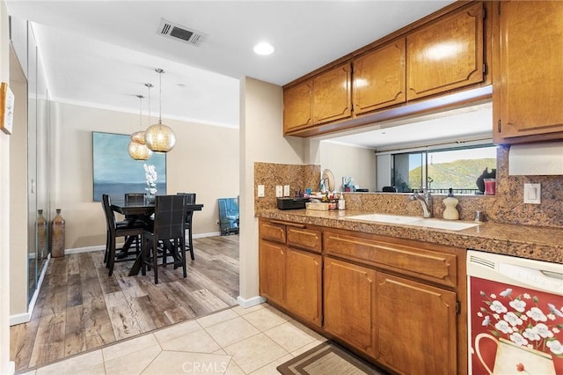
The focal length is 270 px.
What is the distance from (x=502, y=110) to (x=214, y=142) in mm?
5499

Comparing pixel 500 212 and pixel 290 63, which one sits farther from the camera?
pixel 290 63

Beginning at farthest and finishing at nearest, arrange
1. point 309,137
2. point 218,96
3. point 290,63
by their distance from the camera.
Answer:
point 218,96
point 309,137
point 290,63

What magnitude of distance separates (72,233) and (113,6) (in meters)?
4.33

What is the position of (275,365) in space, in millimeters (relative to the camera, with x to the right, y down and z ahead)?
(-38, 1189, 1803)

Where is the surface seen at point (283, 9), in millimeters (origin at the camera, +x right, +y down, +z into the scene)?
(14, -1148, 1741)

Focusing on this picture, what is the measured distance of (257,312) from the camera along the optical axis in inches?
101

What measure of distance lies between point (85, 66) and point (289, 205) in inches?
121

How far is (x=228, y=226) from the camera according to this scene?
6.27 meters

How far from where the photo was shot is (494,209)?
1761 millimetres

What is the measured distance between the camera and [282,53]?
228 centimetres

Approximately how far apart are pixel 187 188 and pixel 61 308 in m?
3.40

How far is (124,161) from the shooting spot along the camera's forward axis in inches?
199

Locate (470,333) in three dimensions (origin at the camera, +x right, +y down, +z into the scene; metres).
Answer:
(0.91, 0.70, 1.31)

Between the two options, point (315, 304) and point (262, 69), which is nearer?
point (315, 304)

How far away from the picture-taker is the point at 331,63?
244 cm

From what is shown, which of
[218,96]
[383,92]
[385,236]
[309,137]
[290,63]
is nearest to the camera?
[385,236]

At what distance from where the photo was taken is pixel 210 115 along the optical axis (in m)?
5.61

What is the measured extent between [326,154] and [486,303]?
211 centimetres

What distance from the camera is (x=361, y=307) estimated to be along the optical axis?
1.80 m

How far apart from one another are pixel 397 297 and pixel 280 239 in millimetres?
1150

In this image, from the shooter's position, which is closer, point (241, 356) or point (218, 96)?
point (241, 356)

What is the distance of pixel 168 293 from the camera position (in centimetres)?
300
